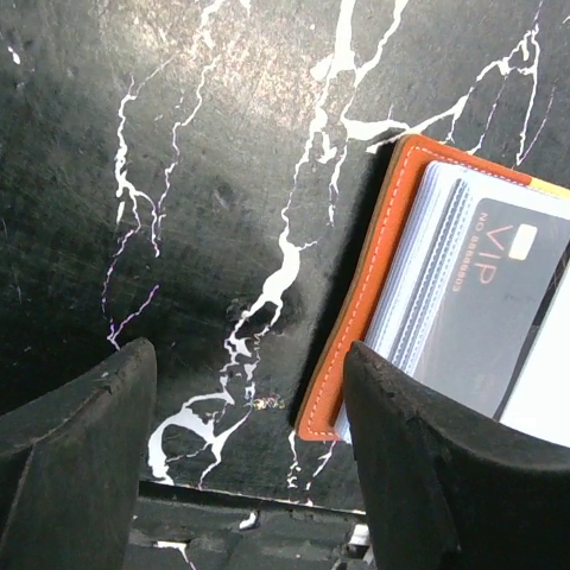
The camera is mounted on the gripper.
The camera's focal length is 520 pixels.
Given the orange-brown leather cover at (419, 151), is the black credit card at (517, 246) left or right of it in the image?
=> Right.
If the robot picked up the black credit card at (517, 246) and carried it over to the orange-brown leather cover at (419, 151), would it move up or down in the image?
=> Up.
